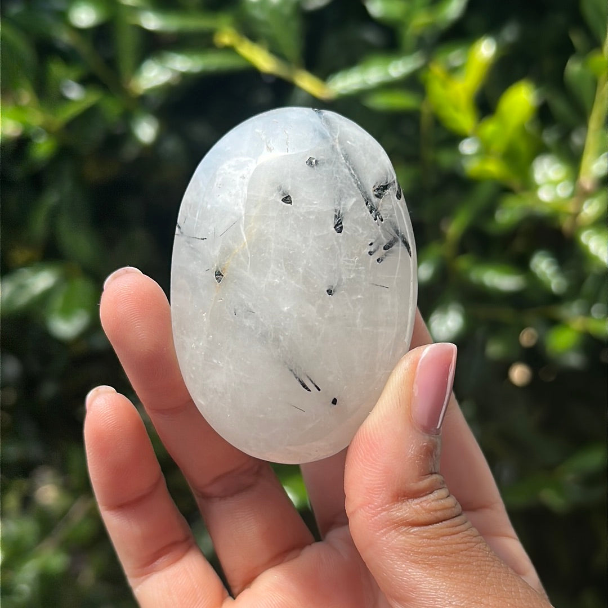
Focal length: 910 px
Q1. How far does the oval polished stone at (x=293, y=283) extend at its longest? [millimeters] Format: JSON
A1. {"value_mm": 62}

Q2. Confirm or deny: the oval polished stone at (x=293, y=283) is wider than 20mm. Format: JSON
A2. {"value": true}

